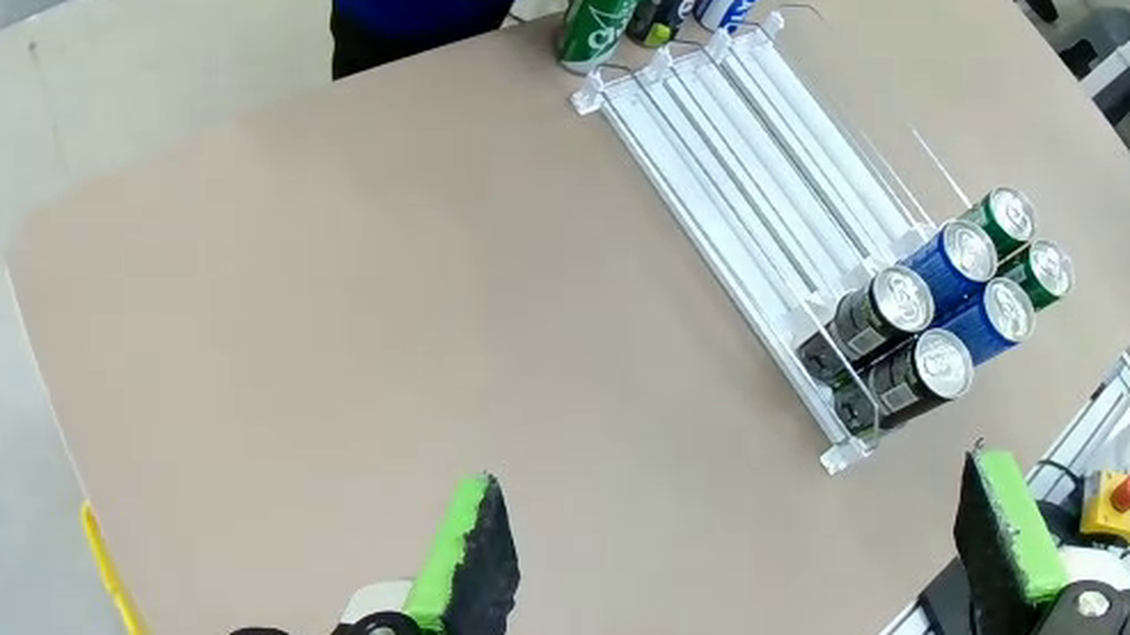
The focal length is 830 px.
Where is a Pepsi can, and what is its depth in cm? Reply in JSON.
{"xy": [956, 262], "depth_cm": 58.7}
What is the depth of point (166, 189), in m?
0.526
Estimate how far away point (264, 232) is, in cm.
54.3
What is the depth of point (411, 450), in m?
0.522
